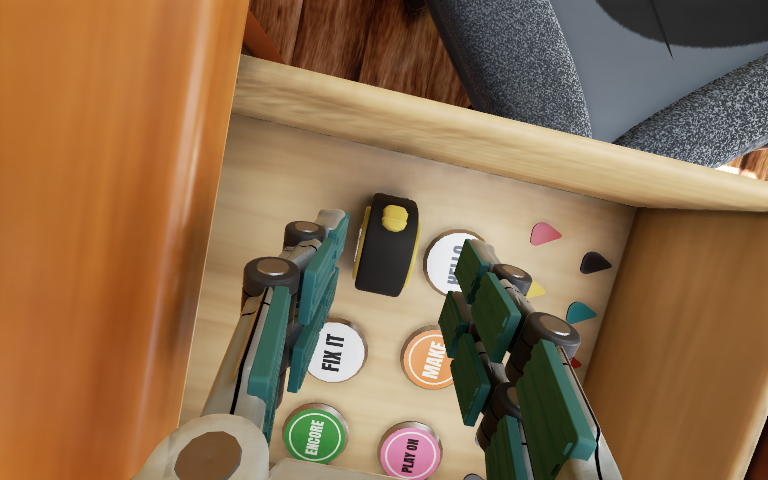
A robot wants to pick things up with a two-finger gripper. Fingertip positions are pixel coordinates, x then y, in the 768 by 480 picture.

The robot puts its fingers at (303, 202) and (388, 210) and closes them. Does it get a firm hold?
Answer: No

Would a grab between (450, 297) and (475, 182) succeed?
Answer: No

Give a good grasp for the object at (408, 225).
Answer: [[343, 233], [427, 252]]

